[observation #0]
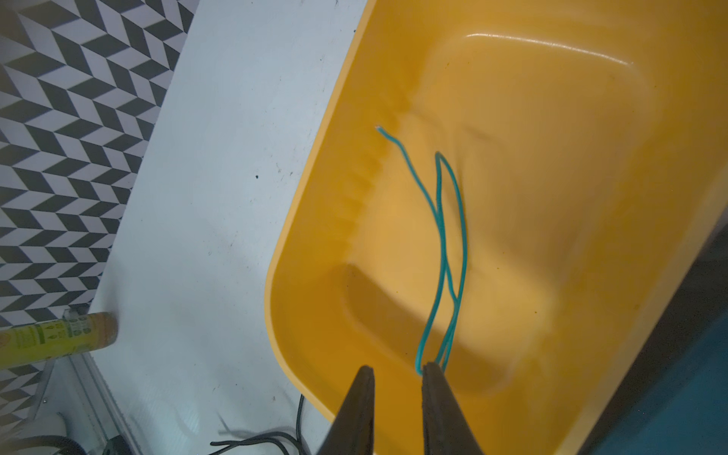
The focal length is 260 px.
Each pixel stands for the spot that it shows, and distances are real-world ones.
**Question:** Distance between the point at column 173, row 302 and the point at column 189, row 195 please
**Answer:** 12 cm

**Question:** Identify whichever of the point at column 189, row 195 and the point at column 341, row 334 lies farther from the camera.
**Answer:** the point at column 189, row 195

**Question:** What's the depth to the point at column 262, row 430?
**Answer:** 23 cm

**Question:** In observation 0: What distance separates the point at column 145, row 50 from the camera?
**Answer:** 33 cm

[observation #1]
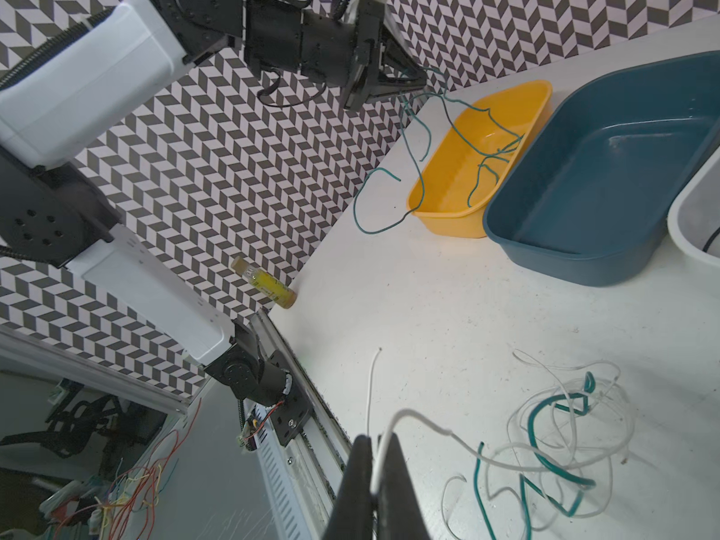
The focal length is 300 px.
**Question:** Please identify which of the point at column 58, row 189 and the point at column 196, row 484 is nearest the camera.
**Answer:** the point at column 58, row 189

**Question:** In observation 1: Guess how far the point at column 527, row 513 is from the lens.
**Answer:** 24 cm

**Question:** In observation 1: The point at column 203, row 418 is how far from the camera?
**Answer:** 66 cm

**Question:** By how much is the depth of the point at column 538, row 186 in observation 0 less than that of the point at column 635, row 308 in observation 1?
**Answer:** 12 cm

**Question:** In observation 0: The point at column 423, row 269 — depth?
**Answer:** 18 cm

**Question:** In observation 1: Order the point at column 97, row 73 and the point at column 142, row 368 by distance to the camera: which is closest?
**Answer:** the point at column 97, row 73

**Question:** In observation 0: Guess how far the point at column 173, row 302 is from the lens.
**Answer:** 30 cm

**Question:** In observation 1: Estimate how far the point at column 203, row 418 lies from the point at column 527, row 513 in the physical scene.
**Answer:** 66 cm

